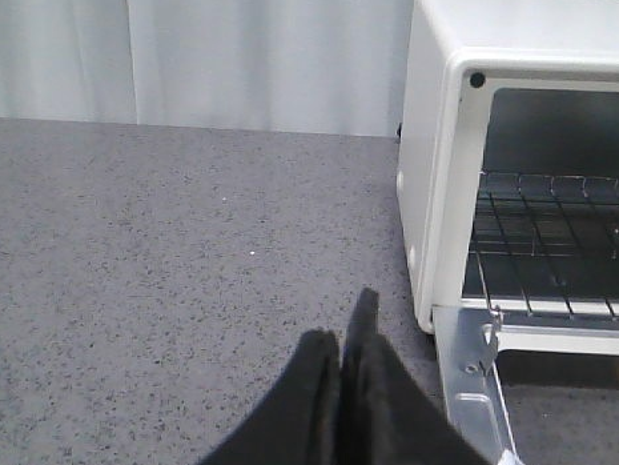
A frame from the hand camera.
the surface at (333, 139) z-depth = 771 millimetres.
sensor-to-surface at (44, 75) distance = 770 millimetres.
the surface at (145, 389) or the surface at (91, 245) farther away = The surface at (91, 245).
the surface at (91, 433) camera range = 376 millimetres.
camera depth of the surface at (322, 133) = 783 millimetres.
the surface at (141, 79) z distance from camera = 762 millimetres.
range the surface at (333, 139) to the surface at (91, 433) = 477 millimetres.
